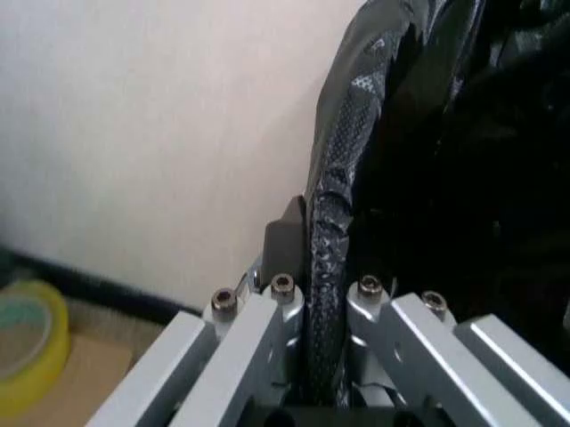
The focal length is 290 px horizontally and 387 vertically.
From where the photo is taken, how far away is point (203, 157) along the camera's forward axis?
389mm

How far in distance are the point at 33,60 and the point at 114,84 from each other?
0.094 meters

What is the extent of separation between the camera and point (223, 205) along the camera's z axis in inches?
16.53

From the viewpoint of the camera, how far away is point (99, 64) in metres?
0.343

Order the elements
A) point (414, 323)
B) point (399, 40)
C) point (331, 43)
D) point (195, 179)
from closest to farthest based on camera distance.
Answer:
1. point (414, 323)
2. point (399, 40)
3. point (331, 43)
4. point (195, 179)

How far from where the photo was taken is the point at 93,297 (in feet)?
1.569

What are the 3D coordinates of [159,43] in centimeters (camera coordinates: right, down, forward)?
(-14.4, -15.0, 33.2)

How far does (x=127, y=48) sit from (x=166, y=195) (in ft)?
0.486

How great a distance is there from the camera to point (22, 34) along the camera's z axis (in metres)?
0.332

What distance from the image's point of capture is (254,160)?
390mm

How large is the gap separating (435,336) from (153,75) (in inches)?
14.57

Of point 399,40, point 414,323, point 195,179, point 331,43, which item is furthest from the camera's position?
point 195,179

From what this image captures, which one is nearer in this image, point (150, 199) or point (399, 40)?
point (399, 40)

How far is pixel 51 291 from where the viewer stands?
0.398m

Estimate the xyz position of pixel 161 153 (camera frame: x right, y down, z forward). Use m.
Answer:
(-0.164, -0.063, 0.388)

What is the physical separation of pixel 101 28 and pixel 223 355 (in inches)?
14.68

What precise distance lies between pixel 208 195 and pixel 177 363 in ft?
1.174

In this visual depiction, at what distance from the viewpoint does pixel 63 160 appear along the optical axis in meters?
0.395

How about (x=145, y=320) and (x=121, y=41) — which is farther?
(x=145, y=320)

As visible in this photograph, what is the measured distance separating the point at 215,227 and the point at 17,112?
27.4 cm

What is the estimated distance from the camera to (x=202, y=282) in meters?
0.478

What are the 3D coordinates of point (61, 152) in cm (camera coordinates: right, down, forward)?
(-30.3, -6.5, 39.0)
